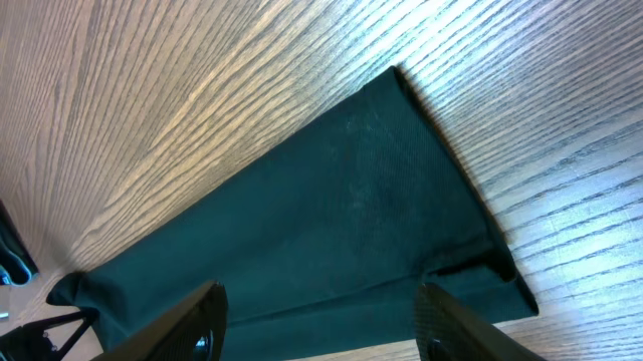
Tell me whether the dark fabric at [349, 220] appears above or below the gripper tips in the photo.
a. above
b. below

a.

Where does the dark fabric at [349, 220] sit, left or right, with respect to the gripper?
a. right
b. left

a.

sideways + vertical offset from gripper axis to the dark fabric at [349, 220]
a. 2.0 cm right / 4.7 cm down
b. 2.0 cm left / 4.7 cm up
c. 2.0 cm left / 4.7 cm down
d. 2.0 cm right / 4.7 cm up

a.

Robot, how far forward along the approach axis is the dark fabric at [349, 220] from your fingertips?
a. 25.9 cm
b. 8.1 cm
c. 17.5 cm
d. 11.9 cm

d.

